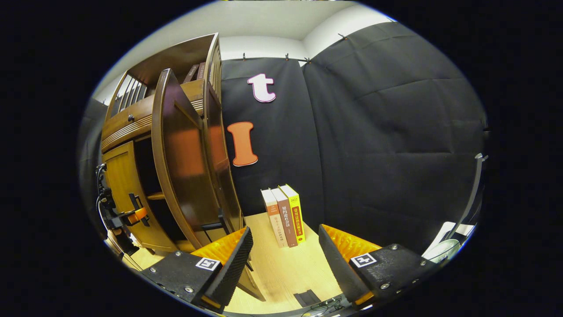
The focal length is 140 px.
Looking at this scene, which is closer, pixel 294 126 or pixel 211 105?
pixel 211 105

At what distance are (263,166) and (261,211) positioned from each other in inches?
15.54

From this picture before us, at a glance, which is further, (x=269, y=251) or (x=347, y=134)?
(x=347, y=134)

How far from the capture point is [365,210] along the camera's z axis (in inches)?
29.25

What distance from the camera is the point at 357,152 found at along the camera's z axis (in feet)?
2.579

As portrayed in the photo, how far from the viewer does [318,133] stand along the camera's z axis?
109.3 centimetres

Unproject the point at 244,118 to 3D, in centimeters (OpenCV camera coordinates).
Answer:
(-27.4, -35.6, 94.2)

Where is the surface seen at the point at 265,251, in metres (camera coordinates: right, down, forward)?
(-0.078, 0.459, 0.518)

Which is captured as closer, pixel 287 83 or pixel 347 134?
pixel 347 134

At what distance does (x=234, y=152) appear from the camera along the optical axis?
93.0cm

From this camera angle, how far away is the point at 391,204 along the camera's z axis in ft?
1.852

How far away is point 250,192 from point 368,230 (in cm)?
89.0

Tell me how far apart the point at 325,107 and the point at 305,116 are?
0.602 ft

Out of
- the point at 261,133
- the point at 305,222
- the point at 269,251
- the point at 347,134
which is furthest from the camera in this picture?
the point at 305,222

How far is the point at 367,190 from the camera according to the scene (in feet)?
2.390

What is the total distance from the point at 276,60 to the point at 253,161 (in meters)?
1.104

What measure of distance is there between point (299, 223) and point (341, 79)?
3.388ft

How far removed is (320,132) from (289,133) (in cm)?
25.2

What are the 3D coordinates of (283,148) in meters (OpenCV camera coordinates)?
(0.004, -0.112, 1.031)

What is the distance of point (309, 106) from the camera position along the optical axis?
1080 millimetres

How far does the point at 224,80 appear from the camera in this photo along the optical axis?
0.874 metres

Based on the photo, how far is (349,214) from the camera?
34.50 inches

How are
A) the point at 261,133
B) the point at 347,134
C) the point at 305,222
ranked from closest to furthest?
the point at 347,134, the point at 261,133, the point at 305,222
